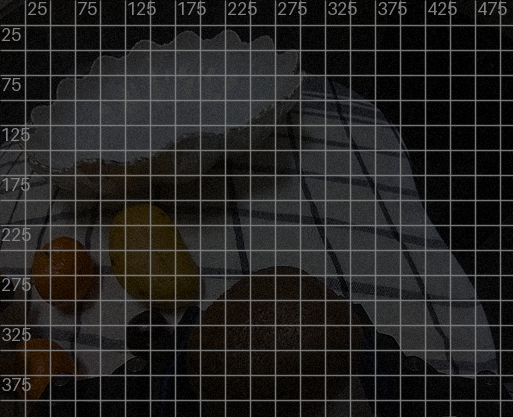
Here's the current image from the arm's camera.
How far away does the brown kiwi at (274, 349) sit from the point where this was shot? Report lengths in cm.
~6.6 cm
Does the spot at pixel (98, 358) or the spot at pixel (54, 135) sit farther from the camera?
the spot at pixel (54, 135)
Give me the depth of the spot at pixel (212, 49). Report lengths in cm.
~31.2 cm
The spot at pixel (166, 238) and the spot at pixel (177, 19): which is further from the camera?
the spot at pixel (177, 19)
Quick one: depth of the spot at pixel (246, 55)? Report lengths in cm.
~29.6 cm
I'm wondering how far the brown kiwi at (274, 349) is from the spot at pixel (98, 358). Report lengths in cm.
~12.9 cm
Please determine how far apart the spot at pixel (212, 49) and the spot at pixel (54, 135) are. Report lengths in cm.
~21.5 cm
